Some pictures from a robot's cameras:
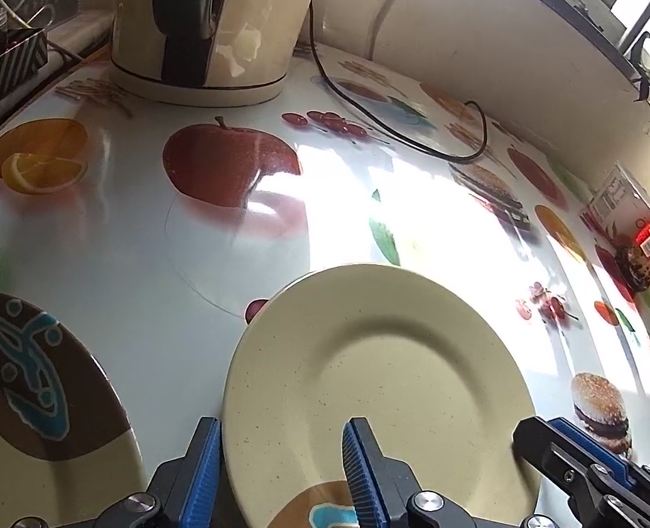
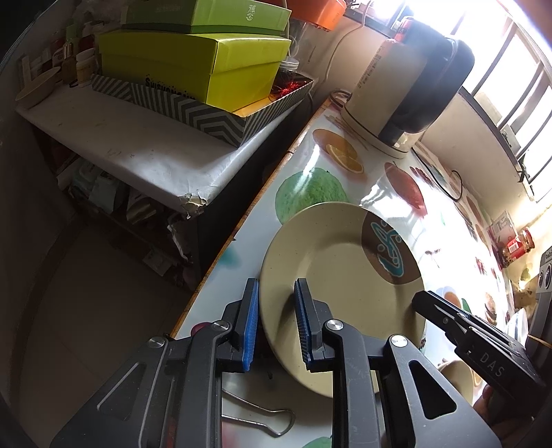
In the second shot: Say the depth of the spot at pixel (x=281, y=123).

0.264m

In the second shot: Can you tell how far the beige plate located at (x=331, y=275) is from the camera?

0.142m

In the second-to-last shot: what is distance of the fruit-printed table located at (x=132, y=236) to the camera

0.158m

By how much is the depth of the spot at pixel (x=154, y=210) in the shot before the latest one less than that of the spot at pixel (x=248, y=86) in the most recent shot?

0.035m

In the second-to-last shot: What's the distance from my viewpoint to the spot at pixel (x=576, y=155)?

0.514m

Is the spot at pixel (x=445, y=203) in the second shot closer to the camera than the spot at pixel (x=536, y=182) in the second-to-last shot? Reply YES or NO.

YES

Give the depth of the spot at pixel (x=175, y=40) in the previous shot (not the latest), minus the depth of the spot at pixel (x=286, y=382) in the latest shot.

0.091m

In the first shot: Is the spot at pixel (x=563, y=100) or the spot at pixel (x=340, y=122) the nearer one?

the spot at pixel (x=340, y=122)

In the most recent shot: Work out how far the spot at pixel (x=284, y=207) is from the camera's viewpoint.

0.170m

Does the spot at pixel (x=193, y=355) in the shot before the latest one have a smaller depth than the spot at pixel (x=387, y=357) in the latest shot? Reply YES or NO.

NO

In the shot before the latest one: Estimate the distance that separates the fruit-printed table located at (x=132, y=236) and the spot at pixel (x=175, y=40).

0.135m

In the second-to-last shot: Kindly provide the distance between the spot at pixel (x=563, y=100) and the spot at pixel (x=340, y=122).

0.404m

